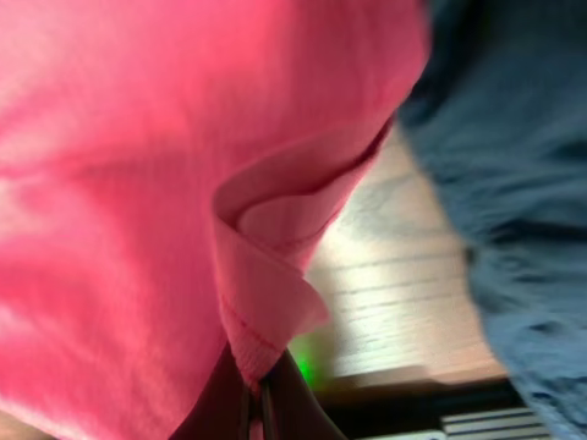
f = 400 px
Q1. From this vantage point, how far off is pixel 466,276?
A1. Depth: 232 millimeters.

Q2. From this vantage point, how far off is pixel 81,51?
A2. Depth: 140 millimeters.

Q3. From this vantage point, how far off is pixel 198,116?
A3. Depth: 157 millimeters.

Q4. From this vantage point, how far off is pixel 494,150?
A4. Depth: 133 millimeters.

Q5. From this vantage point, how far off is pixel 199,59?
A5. Depth: 144 millimeters.

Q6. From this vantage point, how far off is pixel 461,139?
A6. Depth: 135 millimeters.

